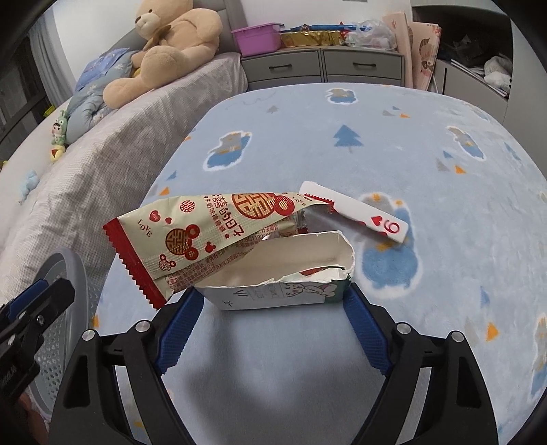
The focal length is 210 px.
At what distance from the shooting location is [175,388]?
102 millimetres

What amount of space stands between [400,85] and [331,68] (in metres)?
0.42

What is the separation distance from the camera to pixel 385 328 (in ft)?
0.23

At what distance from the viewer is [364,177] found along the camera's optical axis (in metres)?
0.18

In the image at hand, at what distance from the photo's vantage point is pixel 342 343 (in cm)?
10.6

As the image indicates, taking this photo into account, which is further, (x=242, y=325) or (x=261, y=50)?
(x=261, y=50)

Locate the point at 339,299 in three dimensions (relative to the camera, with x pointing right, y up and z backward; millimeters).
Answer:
(39, -41, -115)

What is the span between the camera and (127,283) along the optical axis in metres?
0.16

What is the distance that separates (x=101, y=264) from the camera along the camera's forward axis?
1.222 feet

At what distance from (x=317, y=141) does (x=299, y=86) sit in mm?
247

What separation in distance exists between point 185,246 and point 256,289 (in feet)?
0.14

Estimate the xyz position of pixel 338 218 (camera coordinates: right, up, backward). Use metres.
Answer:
(0.050, 0.009, -0.158)

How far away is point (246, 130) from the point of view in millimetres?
274

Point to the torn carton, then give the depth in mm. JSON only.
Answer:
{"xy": [276, 270], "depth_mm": 120}

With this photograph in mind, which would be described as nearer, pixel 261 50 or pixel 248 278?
pixel 248 278

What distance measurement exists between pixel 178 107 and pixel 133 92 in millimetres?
433

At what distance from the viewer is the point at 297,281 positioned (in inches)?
3.85

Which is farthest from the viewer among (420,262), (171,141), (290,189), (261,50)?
(261,50)
